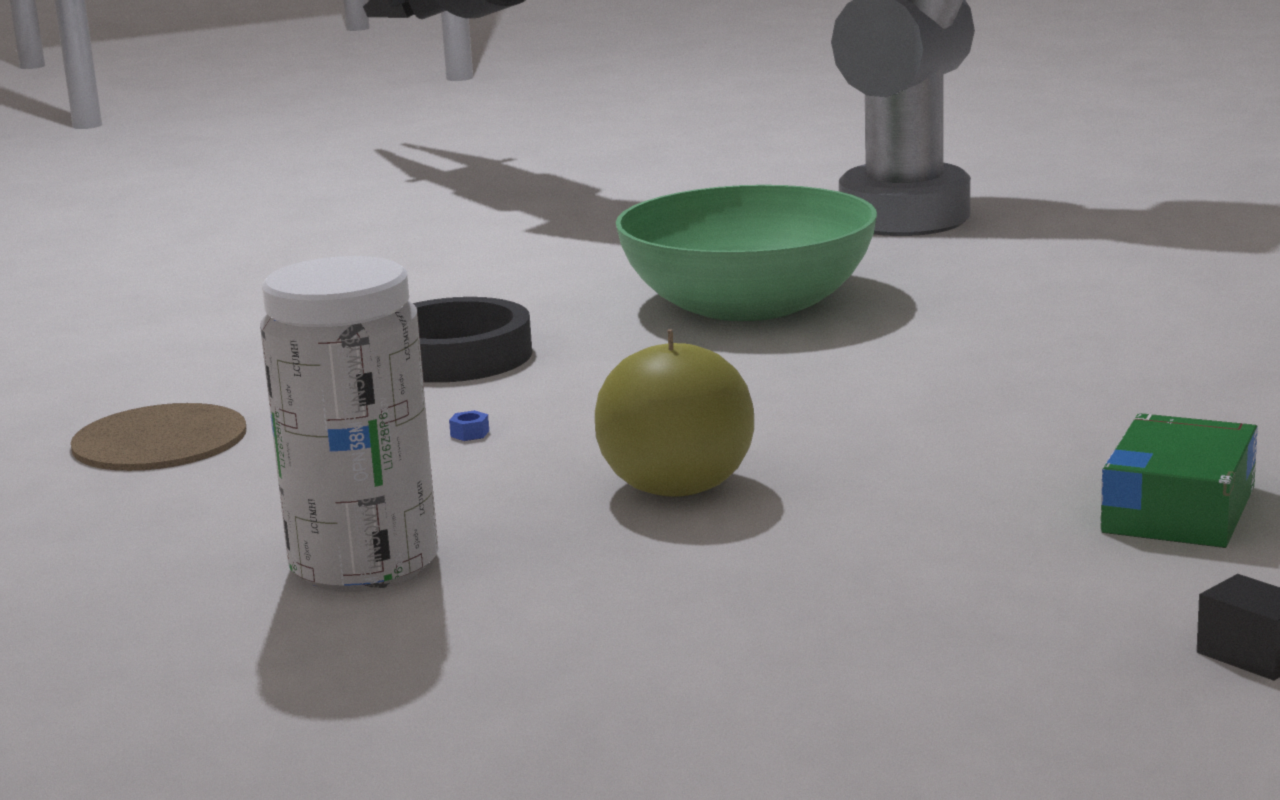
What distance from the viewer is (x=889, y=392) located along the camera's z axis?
1.178 m

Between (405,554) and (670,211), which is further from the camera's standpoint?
(670,211)

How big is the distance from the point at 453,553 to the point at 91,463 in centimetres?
25.2

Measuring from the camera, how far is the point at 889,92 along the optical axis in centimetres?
145.7

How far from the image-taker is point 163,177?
178.1cm

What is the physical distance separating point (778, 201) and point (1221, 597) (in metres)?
0.615

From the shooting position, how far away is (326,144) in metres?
1.873

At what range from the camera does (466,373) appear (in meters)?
1.232

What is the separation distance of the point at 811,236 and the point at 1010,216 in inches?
8.18

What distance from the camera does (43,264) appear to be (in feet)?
5.024

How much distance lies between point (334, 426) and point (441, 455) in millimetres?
197

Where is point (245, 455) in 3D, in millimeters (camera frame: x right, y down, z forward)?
(-216, 30, 1134)

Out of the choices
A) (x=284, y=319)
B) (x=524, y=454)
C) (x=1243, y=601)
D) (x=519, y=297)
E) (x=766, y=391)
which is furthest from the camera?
(x=519, y=297)

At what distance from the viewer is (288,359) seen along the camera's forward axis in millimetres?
920

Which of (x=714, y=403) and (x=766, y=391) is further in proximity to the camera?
(x=766, y=391)

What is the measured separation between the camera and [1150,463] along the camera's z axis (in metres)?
0.969

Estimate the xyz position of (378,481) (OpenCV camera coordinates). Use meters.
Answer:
(-0.118, 0.037, 0.937)
